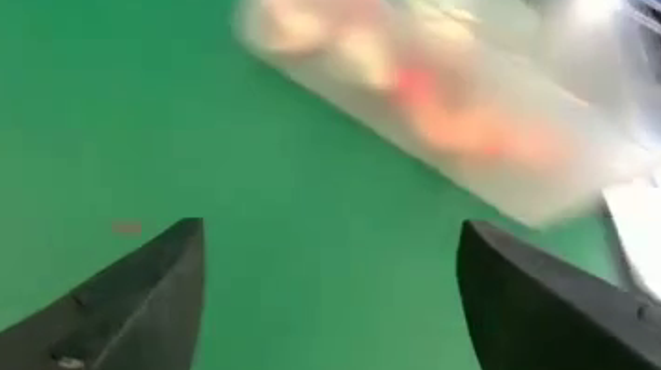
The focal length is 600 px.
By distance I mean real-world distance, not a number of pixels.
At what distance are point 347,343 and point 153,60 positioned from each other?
0.121 m

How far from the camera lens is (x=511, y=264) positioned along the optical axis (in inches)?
3.47

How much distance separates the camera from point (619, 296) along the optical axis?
0.081 m

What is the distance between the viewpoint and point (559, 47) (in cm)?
37.4

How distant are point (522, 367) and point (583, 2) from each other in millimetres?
354

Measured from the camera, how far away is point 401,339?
0.688 ft

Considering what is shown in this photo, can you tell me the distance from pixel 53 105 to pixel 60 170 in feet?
0.081

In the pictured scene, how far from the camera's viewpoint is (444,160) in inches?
10.78

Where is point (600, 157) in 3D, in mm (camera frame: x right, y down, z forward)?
(110, -12, 259)

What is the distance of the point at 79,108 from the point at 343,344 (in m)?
0.114

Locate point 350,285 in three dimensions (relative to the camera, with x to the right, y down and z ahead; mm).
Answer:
(6, 34, 211)

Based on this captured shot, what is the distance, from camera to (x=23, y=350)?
58 millimetres

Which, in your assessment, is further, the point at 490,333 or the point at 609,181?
the point at 609,181

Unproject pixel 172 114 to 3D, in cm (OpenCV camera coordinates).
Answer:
(-5.6, -2.5, 20.8)

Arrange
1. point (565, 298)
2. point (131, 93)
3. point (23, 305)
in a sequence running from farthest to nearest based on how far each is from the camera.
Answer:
point (131, 93), point (23, 305), point (565, 298)

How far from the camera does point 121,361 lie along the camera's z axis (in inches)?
2.49

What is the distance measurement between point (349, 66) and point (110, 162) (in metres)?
0.110

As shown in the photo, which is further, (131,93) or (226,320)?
(131,93)

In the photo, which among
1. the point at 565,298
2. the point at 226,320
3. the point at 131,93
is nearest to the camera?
the point at 565,298

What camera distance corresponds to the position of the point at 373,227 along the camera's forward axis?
0.232 metres

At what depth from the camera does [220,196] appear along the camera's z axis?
0.657 feet

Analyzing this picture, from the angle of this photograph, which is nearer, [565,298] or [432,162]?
[565,298]

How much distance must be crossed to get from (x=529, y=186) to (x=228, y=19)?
151 millimetres
